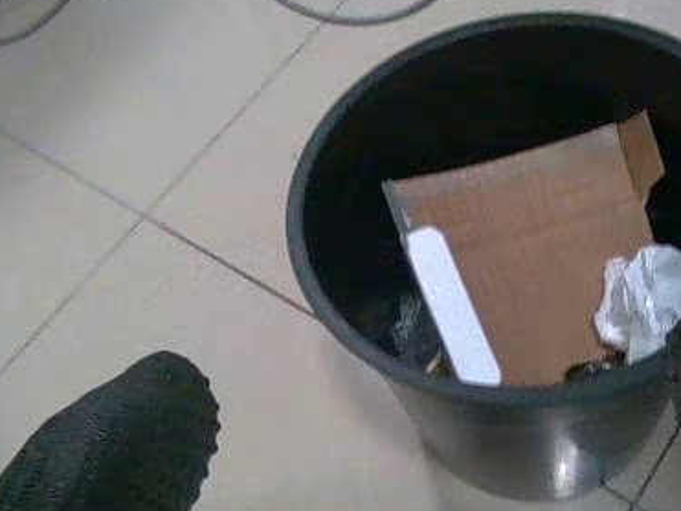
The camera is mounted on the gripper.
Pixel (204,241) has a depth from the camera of 0.788 meters.
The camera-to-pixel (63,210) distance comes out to 0.862 meters.
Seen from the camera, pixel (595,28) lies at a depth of 0.450 meters.
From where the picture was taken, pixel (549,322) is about 0.468 meters away.
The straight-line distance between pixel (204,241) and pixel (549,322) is 0.424 meters.
